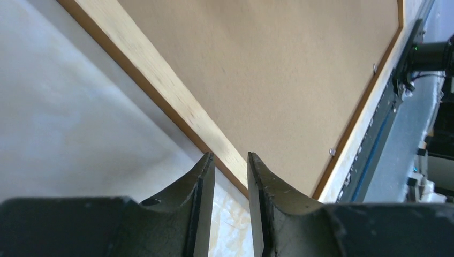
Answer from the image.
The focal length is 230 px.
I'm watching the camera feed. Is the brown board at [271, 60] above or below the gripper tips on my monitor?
above

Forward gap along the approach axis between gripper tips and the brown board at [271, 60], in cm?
9.1 cm

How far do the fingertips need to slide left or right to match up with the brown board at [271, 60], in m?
right by 0.035 m

